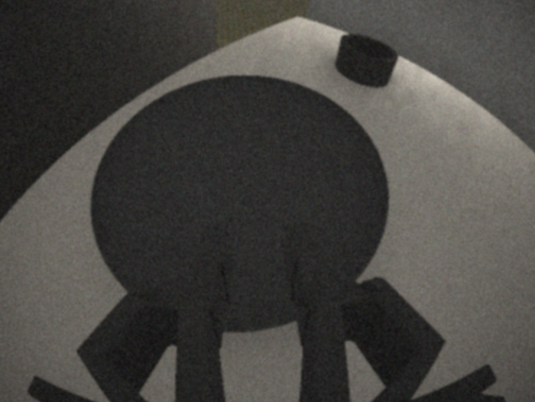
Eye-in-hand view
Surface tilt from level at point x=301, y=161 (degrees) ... 0
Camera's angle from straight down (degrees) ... 30
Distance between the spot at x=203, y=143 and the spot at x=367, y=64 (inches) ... 9.9
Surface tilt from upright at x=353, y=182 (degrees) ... 66
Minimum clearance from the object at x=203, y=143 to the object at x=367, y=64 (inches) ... 4.4
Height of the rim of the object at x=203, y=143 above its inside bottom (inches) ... 1.2
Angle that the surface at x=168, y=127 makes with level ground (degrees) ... 23
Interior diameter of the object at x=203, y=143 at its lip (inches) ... 10.3
